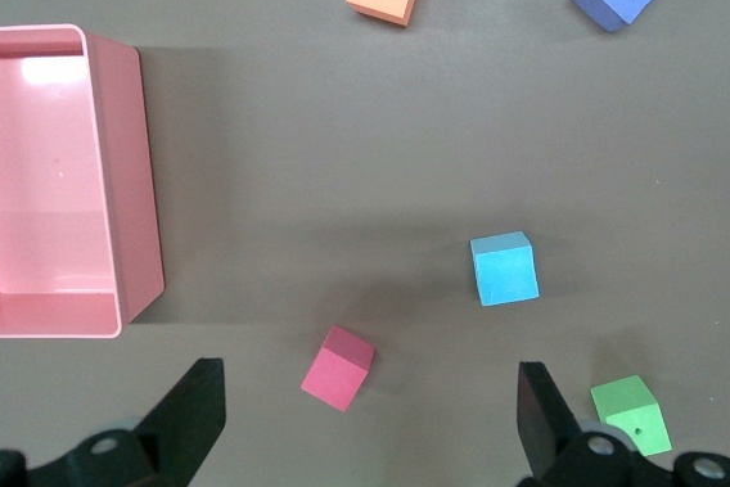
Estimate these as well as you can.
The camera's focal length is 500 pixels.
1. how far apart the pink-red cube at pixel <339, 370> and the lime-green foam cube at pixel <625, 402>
12.9 in
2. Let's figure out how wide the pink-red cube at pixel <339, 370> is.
2.3 in
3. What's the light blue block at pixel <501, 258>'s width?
2.5 in
